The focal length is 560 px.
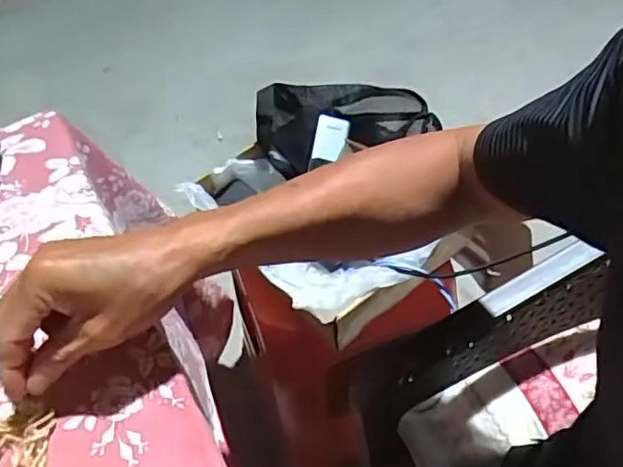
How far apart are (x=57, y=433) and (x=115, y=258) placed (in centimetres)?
13.1

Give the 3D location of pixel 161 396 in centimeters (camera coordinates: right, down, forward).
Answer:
(-10.3, 11.2, 38.8)

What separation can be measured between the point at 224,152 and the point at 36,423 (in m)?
1.464

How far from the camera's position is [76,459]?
0.367 metres

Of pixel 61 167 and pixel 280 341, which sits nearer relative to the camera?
pixel 61 167

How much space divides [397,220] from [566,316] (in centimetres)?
28.1

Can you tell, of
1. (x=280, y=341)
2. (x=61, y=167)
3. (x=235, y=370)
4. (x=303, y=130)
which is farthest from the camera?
(x=235, y=370)

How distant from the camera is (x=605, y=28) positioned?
7.088ft

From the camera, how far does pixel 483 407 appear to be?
62.2cm

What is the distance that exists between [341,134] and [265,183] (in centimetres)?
14.0

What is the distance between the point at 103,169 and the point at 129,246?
0.360 metres

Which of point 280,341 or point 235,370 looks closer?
point 280,341

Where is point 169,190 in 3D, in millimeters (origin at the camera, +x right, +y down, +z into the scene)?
(-456, -139, 1811)

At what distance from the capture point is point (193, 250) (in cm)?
36.3

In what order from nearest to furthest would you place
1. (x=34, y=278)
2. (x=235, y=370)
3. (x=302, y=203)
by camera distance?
(x=34, y=278) → (x=302, y=203) → (x=235, y=370)

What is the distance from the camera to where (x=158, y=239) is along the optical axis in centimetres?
36.6

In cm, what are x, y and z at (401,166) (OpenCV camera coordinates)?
(6.8, -5.1, 42.8)

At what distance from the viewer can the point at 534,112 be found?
36.0 centimetres

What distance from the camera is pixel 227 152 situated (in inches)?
70.96

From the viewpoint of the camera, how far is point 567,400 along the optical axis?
61.4 centimetres

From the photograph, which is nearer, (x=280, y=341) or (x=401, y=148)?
(x=401, y=148)

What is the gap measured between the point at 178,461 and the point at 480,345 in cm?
32.4

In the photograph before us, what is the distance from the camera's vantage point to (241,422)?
3.668 ft
